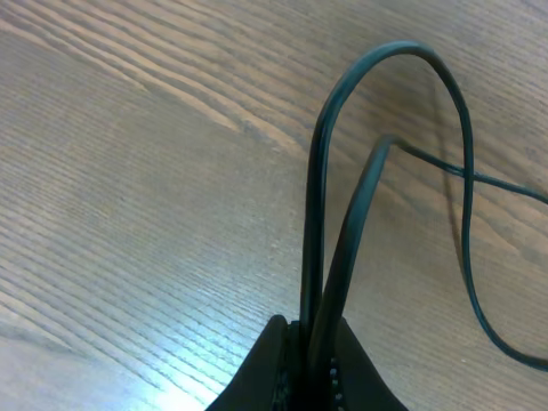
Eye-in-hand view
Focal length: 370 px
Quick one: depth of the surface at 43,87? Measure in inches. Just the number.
11
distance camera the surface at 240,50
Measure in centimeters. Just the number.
28
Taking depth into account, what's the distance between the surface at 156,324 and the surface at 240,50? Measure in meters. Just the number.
0.21
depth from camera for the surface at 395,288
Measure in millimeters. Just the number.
252
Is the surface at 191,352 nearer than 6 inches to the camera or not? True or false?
False.
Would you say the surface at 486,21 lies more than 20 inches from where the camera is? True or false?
False.
